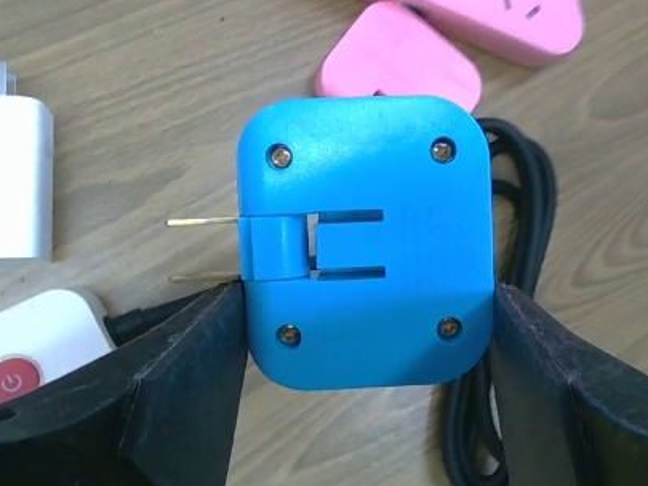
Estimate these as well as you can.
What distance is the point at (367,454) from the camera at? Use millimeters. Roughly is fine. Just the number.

267

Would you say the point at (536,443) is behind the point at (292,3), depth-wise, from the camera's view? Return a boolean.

False

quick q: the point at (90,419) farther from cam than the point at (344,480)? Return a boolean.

False

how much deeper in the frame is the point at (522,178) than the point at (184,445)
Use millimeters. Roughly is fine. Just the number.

177

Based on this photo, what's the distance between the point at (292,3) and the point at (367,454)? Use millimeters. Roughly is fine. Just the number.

199

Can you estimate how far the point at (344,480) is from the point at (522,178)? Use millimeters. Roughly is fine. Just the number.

153

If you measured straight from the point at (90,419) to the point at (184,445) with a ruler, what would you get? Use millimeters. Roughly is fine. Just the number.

28

